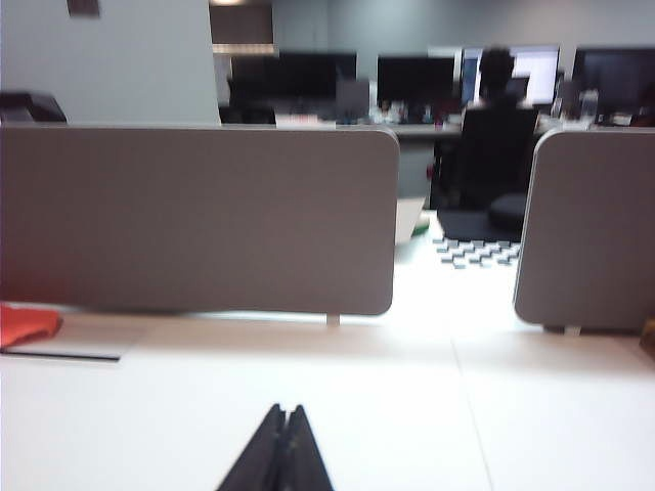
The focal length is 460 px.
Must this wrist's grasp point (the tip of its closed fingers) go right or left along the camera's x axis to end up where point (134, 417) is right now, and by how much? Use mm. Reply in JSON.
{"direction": "left", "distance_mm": 248}

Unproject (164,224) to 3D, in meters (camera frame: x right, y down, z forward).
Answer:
(-0.275, -0.032, 0.759)

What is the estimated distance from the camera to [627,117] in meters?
4.059

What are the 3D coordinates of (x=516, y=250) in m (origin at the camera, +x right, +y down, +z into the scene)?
(0.453, 0.015, 1.157)

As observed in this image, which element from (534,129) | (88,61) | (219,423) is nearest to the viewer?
(219,423)

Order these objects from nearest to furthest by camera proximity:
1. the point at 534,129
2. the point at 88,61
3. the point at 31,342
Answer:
the point at 31,342 → the point at 88,61 → the point at 534,129

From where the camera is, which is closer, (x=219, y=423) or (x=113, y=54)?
(x=219, y=423)

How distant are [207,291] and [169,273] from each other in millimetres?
70

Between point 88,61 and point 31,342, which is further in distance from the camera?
point 88,61

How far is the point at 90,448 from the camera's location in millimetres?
555

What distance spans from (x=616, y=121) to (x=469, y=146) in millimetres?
1968

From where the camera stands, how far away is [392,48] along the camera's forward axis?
4.807m

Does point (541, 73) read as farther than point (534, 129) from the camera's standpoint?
Yes

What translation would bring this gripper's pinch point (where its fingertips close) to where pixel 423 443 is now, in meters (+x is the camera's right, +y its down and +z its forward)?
(0.117, 0.202, 0.464)

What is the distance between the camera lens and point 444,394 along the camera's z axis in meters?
0.644

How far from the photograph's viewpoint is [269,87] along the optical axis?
4144mm

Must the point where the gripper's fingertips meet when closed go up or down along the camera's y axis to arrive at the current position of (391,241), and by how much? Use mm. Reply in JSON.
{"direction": "up", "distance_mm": 41}

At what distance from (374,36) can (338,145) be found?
458.2 cm

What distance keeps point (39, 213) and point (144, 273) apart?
0.634 feet

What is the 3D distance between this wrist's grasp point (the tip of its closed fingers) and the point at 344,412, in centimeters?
54.6

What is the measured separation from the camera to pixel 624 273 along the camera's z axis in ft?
2.398

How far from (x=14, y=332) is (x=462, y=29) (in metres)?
4.840

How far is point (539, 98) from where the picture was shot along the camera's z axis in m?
3.911

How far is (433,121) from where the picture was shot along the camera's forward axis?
159.62 inches

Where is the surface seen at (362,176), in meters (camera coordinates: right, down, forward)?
(0.044, -0.102, 0.701)

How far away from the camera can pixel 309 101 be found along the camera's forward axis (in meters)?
4.199

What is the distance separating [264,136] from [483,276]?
583 millimetres
